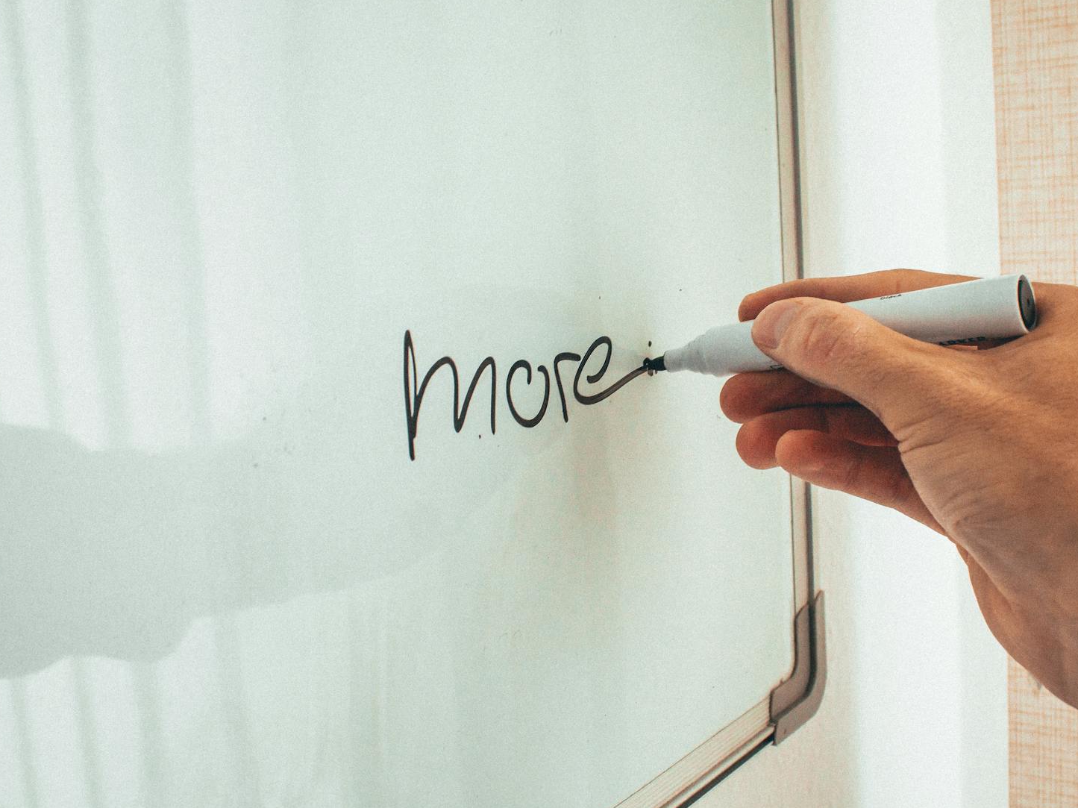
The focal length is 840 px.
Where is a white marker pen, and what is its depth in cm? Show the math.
Position in the image: (894, 314)
Endpoints: (644, 365), (1034, 299)
Span in pixels = sqrt((1034 - 644)^2 + (365 - 299)^2) = 396 px
Actual span ≈ 11.8 cm
Depth = focal length * actual span / span in pixels = 840 * 11.8 / 396 = 25.0 cm
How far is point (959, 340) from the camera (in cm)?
25.6
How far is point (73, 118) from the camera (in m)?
0.167
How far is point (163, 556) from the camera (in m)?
0.180
